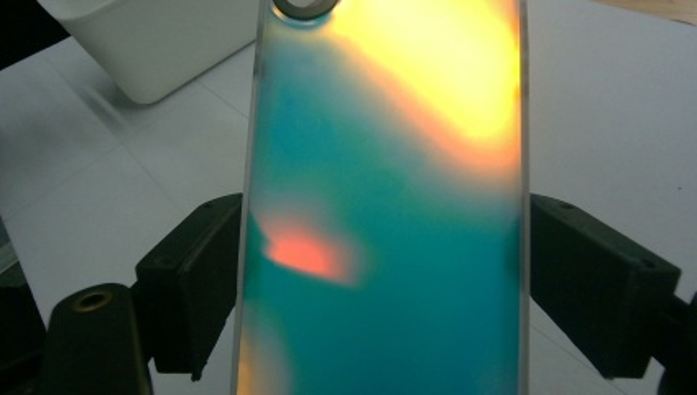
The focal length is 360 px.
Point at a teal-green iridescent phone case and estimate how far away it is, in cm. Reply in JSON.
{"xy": [380, 300], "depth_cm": 8.1}
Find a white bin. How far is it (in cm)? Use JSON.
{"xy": [155, 40], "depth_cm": 30.4}
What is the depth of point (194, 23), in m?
0.318
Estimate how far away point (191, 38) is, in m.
0.324
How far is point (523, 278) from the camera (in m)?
0.081
